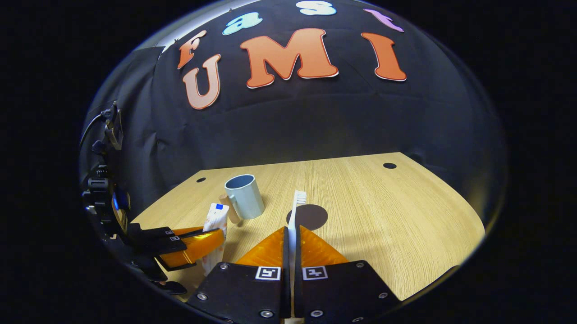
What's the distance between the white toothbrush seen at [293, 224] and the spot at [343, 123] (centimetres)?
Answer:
46.7 centimetres
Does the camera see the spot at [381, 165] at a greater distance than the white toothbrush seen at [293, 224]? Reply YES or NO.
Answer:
YES
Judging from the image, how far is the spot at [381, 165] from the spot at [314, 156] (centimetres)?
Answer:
26.8 centimetres
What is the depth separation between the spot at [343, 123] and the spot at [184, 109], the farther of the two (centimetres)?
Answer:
9.8 centimetres
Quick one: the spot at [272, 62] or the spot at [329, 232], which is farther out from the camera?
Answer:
The spot at [272, 62]
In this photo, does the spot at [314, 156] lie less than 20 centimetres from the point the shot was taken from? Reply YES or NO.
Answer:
NO
